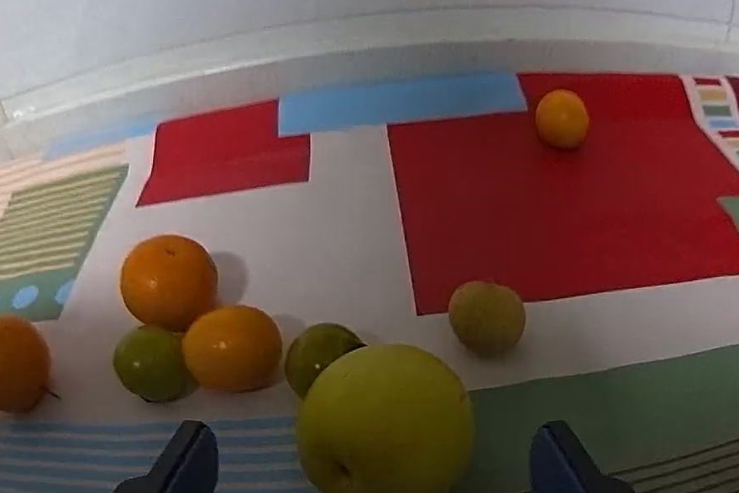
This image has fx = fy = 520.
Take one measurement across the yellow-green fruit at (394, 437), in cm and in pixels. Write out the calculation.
Physical size ~ 4.6 cm
Edge pixels: (319, 374), (452, 485)
Size in the image = sqrt((452 - 319)**2 + (485 - 374)**2) = 173 px
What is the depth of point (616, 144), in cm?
27.7
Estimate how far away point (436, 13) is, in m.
0.310
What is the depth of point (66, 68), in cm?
30.9
